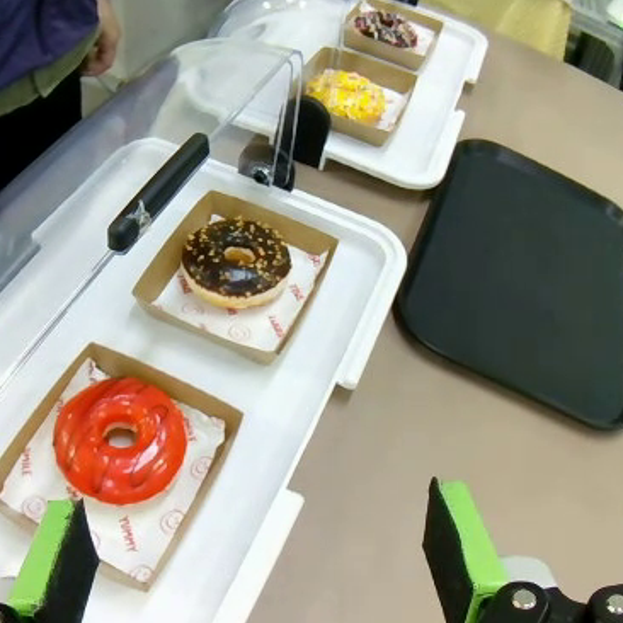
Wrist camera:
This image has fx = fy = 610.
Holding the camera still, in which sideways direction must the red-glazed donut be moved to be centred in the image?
right
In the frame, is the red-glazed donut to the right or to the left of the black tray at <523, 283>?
left
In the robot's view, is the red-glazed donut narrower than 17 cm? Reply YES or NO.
YES
